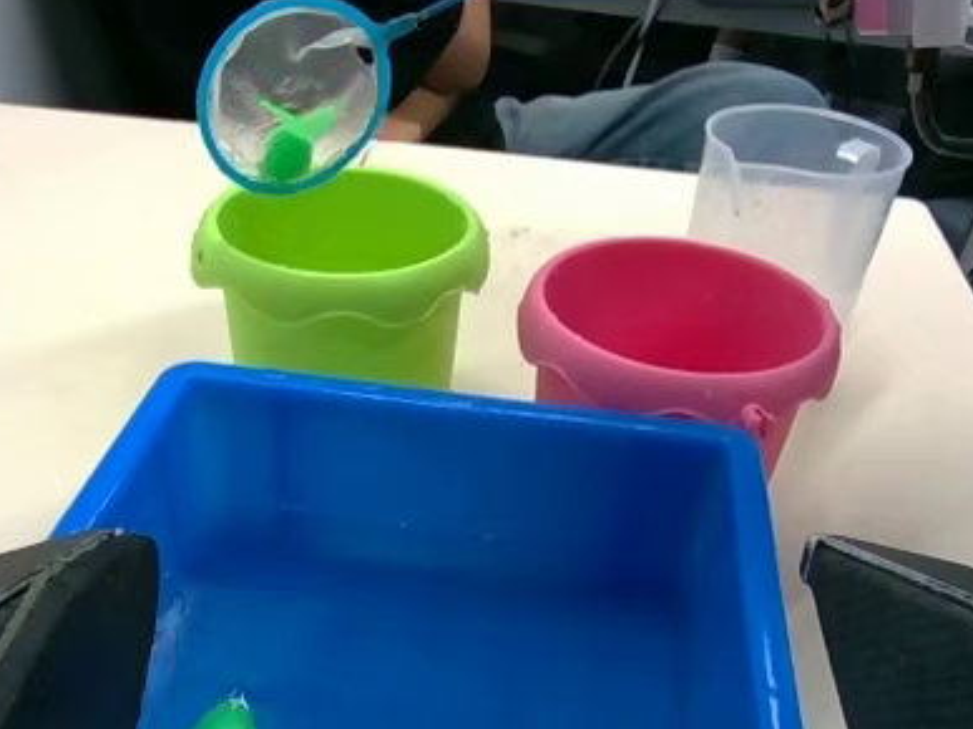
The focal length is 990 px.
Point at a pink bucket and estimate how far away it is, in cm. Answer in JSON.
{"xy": [672, 328], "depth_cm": 38.9}
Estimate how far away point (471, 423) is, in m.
0.296
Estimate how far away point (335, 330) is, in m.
0.337
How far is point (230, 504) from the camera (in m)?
0.315
